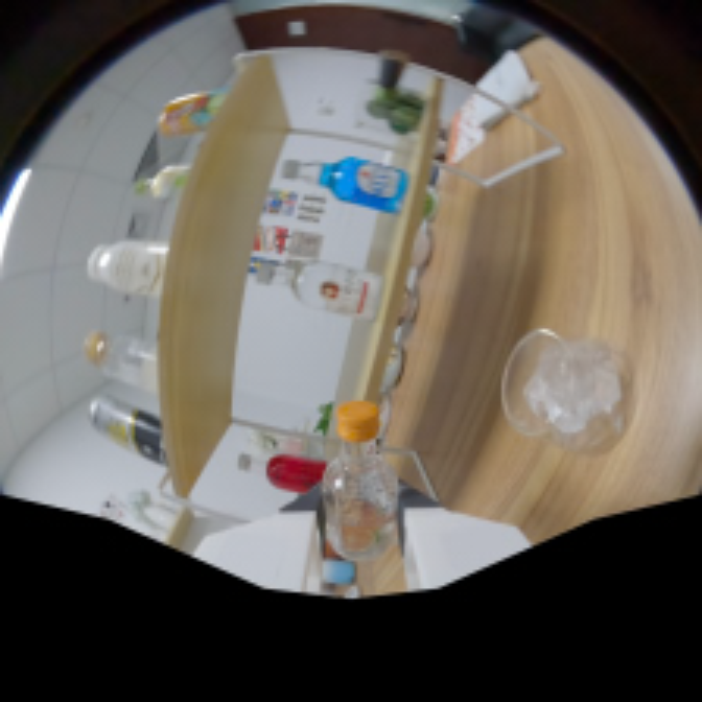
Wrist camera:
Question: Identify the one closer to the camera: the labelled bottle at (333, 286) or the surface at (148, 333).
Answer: the labelled bottle at (333, 286)

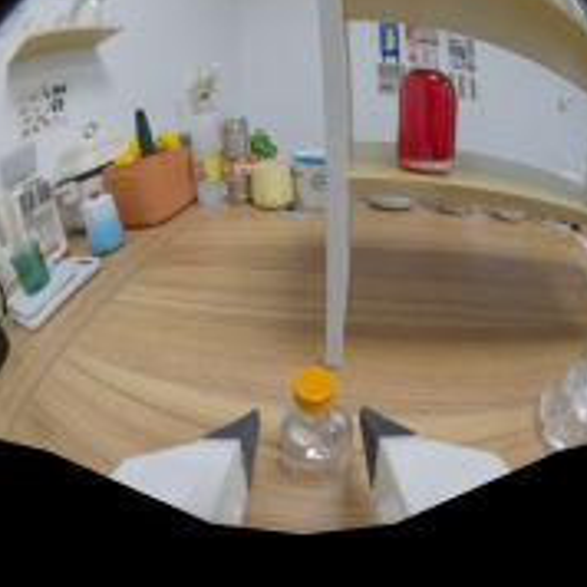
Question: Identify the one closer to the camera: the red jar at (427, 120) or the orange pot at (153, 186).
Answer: the red jar

